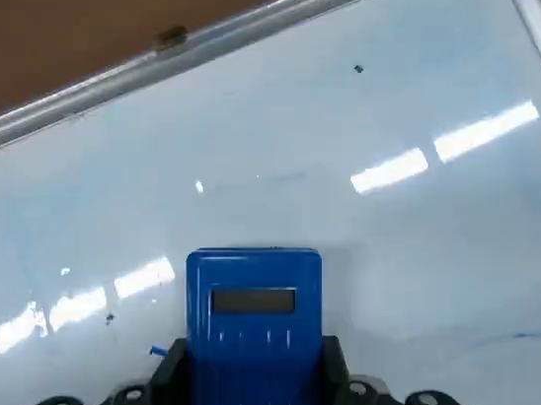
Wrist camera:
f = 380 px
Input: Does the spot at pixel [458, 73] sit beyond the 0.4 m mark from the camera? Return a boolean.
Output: False
